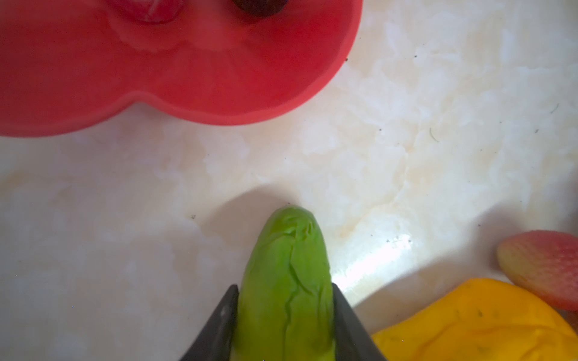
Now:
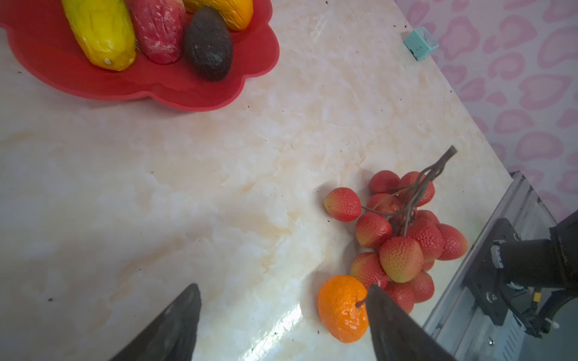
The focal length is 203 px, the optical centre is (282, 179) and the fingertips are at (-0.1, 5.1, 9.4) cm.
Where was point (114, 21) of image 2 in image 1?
out of view
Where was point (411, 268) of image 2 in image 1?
out of view
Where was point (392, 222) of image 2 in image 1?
out of view
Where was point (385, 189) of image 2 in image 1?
out of view
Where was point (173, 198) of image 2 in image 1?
[228, 259]
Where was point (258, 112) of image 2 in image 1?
[366, 68]
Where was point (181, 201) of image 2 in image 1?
[241, 263]
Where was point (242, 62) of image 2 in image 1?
out of view
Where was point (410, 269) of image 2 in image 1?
out of view
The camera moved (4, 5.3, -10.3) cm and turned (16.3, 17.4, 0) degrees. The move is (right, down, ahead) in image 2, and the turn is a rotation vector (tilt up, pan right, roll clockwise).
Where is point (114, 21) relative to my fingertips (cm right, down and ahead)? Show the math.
Match in image 1: out of view, so can't triangulate
Depth ~ 17.0 cm
Right of the camera ~ -14.1 cm
Down from the camera ~ -12.5 cm
From the fingertips = (right, down, depth) - fingertips = (-14.1, -12.5, 17.0) - (-0.1, 5.1, 9.4) = (-14.0, -17.6, 7.6) cm
Between the fingers? no
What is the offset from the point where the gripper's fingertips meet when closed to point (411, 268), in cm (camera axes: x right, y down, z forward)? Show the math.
Match in image 1: out of view, so can't triangulate
Depth ~ 17.9 cm
Right of the camera ~ 11.5 cm
Down from the camera ~ 7.3 cm
From the fingertips = (right, down, depth) - fingertips = (11.5, 7.3, 17.9) - (-0.1, 5.1, 9.4) = (11.6, 2.2, 8.5) cm
Between the fingers? no
